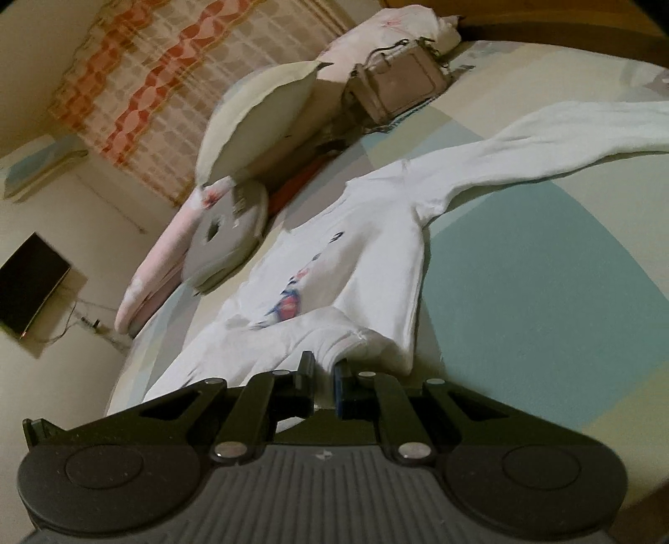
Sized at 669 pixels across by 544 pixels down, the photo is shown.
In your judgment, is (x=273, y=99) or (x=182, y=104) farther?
(x=182, y=104)

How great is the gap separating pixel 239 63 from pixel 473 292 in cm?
251.3

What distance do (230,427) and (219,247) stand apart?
72.1 cm

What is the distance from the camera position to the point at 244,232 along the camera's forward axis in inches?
27.88

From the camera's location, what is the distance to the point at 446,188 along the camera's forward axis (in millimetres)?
325

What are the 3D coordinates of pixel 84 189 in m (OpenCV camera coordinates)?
(-2.205, -0.905, 2.136)

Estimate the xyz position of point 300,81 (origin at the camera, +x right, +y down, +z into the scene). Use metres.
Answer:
(-0.053, -0.460, 0.585)

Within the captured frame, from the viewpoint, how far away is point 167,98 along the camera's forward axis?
1994 mm

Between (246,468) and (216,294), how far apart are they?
0.750 metres

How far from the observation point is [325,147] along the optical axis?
2.313 ft

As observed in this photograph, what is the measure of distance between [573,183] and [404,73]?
490mm

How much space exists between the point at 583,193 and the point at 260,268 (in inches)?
21.64

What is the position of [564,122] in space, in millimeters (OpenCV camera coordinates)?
(280, -191, 241)

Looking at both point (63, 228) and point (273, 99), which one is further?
point (63, 228)

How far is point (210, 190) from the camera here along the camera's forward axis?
90.5 cm

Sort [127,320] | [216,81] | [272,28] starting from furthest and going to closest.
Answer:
[216,81], [272,28], [127,320]

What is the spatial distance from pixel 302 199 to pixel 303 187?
7.2 cm

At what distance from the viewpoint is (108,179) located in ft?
7.869

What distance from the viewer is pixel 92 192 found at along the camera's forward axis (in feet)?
7.253

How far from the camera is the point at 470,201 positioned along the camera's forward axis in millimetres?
305

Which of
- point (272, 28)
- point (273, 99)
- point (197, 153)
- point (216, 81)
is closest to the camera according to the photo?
point (273, 99)

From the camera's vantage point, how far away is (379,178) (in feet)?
1.547

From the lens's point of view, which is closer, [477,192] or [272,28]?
[477,192]
